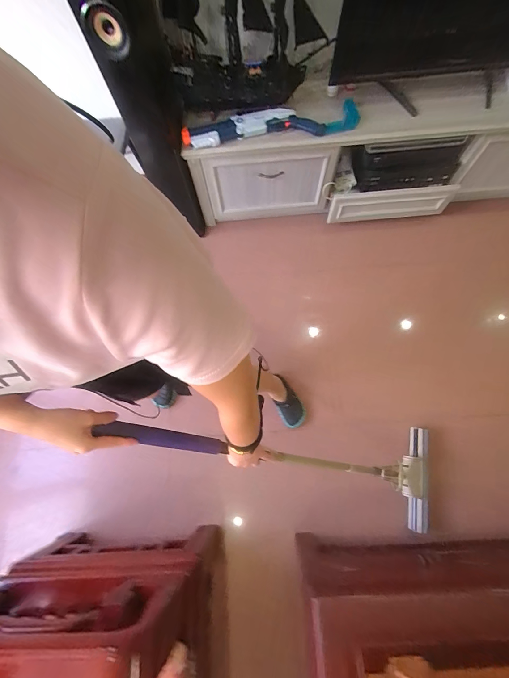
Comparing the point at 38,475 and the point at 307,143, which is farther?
the point at 38,475

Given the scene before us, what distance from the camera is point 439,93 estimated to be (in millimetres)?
1159

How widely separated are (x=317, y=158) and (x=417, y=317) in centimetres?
90.8

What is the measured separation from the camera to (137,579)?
79.2 cm

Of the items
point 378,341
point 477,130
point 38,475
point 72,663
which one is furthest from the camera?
point 38,475

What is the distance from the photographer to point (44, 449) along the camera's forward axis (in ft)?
6.976

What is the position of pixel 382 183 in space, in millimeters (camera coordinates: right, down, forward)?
(597, -729, 1315)

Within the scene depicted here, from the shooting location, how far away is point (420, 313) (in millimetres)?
1437

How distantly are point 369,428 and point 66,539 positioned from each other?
4.315 feet

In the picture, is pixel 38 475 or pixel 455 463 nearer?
pixel 455 463

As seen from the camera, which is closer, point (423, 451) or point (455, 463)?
point (423, 451)

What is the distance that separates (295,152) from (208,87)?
0.400m

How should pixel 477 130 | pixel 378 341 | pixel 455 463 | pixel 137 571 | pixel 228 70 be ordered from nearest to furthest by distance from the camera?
pixel 137 571 → pixel 228 70 → pixel 477 130 → pixel 455 463 → pixel 378 341

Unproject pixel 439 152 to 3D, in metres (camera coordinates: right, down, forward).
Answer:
(0.804, -0.808, 1.219)

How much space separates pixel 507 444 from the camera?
3.924 ft

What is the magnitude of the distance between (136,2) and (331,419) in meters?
1.705

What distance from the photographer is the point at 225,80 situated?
1.025 meters

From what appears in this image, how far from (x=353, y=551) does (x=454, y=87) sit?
1.809 metres

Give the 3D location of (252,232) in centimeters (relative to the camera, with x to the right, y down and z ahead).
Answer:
(-1.1, -57.2, 150.7)

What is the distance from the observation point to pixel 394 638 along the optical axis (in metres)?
0.666

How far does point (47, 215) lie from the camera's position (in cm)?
10.5

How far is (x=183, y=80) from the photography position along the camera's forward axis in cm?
103.5

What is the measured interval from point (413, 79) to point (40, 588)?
2.174 m
